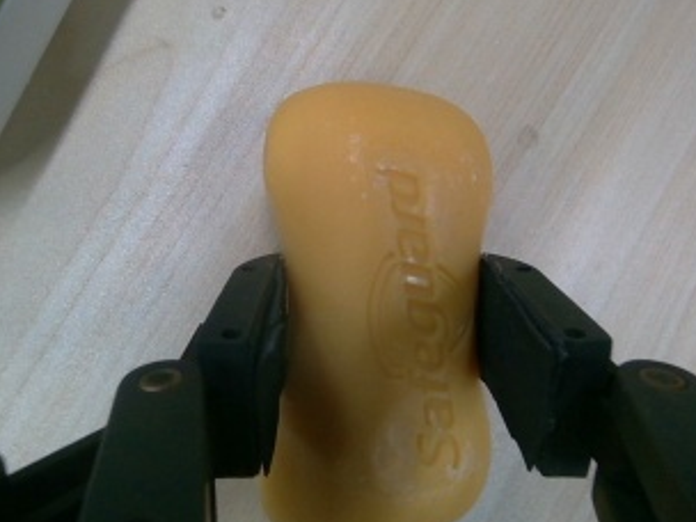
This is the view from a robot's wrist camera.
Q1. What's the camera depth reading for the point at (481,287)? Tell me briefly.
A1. Maybe 9.5 centimeters.

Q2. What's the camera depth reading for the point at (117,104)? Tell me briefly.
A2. Maybe 11.2 centimeters.

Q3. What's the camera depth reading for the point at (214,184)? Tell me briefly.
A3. Maybe 11.6 centimeters.

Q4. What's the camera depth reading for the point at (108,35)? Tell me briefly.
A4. Maybe 11.2 centimeters.

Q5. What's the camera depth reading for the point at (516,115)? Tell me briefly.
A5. Maybe 13.4 centimeters.

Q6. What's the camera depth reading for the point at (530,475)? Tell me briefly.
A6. Maybe 13.4 centimeters.

